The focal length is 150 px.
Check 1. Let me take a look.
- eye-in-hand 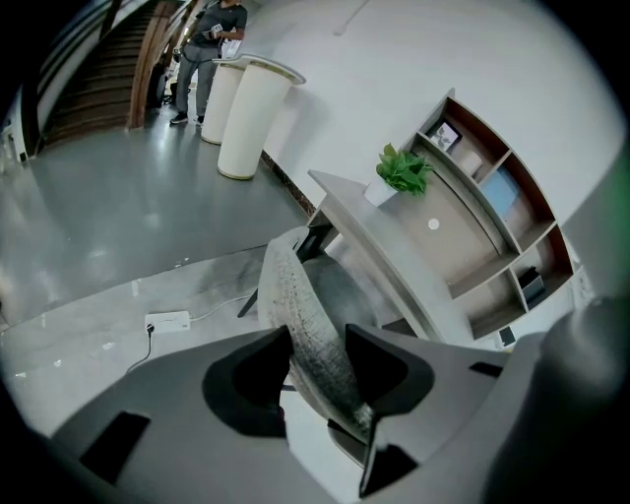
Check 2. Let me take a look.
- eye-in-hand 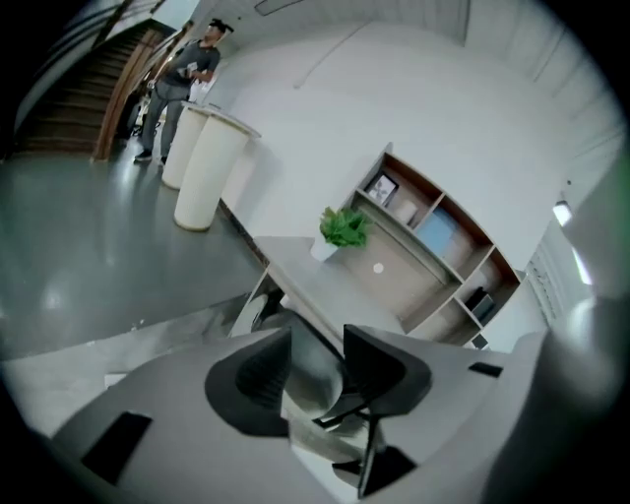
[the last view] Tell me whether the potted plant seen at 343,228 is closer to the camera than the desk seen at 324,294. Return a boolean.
false
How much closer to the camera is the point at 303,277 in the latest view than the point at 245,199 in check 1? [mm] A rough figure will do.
380 millimetres
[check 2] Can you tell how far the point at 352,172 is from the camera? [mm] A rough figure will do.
745 millimetres
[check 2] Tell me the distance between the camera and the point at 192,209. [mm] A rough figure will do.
782 millimetres
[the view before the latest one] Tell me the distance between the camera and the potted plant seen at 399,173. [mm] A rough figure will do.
437 millimetres
